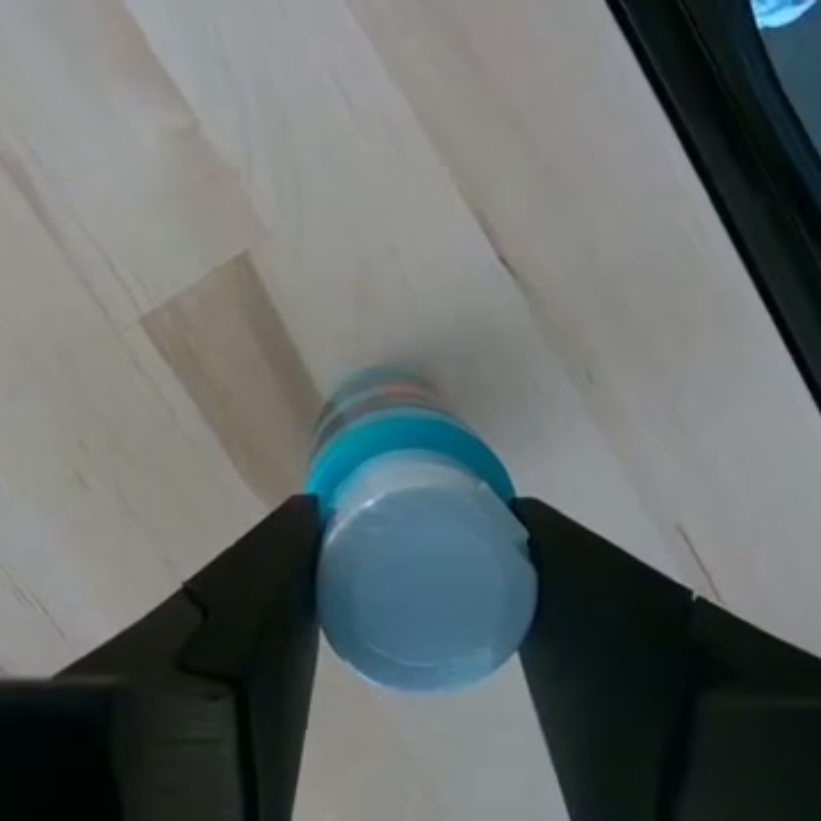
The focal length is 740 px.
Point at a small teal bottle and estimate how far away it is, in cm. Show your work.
Pixel: (427, 578)
Endpoints: (325, 538), (513, 519)
Span in pixels = sqrt((513 - 325)^2 + (538 - 519)^2) = 189 px
Physical span: about 2.3 cm
Distance from the camera = focal length * physical span / span in pixels = 740 * 2.3 / 189 = 9.0 cm
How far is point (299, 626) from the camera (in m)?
0.09
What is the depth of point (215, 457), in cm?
18.9
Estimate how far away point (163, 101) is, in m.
0.17
